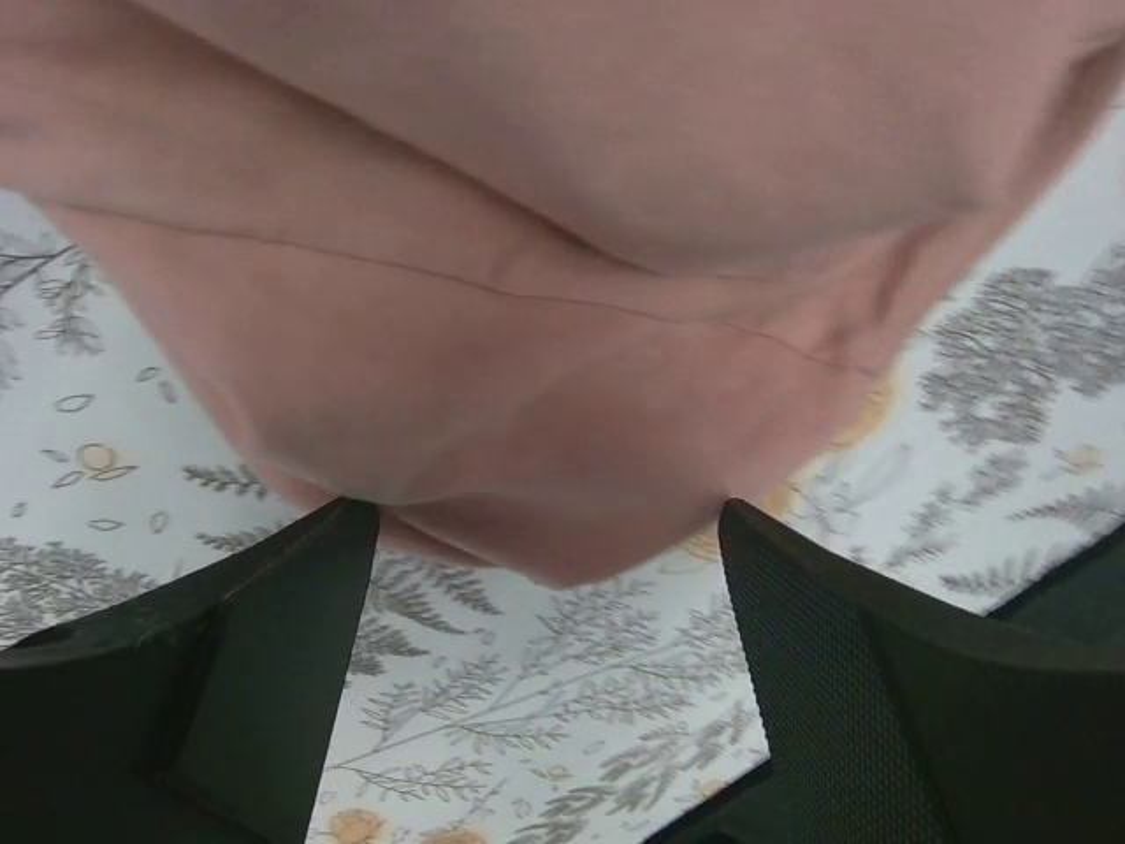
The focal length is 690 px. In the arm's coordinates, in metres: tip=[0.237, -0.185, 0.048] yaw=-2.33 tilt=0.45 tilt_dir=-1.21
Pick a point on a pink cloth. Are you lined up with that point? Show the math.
Pink cloth: at (537, 276)
Where the gripper would land: (533, 485)
Gap right in the image ≈ 0.003 m
Gap up in the image ≈ 0.047 m
Image right, in the arm's axes = (cos(yaw), sin(yaw)) = (cos(-2.33), sin(-2.33)) = (-0.688, -0.725)
Image up, in the arm's axes = (-sin(yaw), cos(yaw)) = (0.725, -0.688)
Move = gap right · image right + gap up · image up = 0.003 · (-0.688, -0.725) + 0.047 · (0.725, -0.688) = (0.032, -0.035) m
Target = tip + move = (0.237, -0.185) + (0.032, -0.035) = (0.269, -0.220) m
Length of the move = √(0.032² + (-0.035)²) = 0.047 m
Lined up (within 0.02 m)? 0.047 ≥ 0.02, so no
